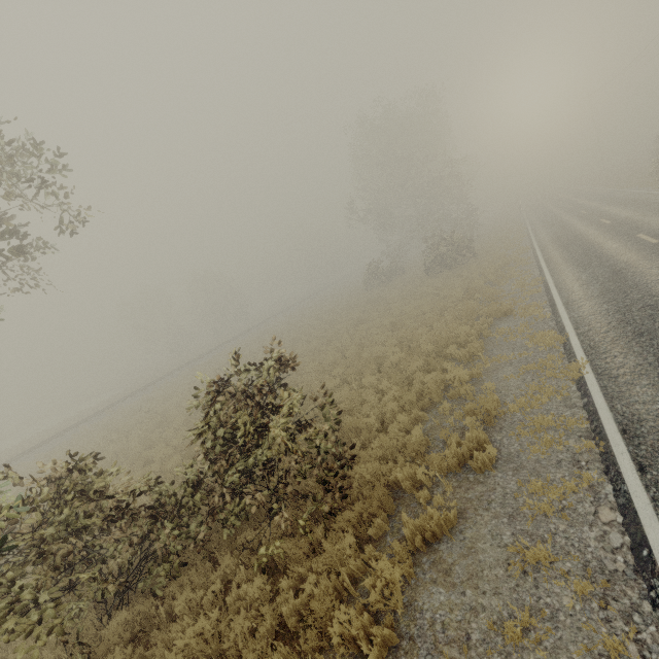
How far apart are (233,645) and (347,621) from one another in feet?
6.19

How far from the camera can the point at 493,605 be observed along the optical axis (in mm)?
4059

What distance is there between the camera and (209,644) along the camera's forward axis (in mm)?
5375

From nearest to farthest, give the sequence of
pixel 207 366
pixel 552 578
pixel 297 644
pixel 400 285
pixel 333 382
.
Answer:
pixel 552 578
pixel 297 644
pixel 333 382
pixel 400 285
pixel 207 366

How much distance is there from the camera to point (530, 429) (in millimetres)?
6434

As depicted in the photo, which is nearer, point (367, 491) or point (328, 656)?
point (328, 656)

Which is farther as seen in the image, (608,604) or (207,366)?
(207,366)

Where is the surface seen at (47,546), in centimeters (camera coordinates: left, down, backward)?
(449, 346, -525)

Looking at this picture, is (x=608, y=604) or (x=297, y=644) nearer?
(x=608, y=604)

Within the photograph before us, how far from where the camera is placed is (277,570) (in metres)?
6.19

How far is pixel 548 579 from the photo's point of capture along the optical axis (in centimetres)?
408

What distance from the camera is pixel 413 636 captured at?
4109mm

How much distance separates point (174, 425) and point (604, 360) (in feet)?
57.9

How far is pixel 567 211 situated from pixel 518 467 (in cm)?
3202

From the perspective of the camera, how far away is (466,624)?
157 inches

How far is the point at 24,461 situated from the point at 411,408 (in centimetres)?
2993

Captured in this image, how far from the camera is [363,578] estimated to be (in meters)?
5.18

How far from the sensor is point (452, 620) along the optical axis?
13.4 ft

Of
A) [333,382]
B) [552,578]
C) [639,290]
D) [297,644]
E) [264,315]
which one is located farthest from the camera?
[264,315]

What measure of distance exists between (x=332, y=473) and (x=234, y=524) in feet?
8.34

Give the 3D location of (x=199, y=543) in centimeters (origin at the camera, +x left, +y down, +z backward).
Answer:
(280, 459, -708)
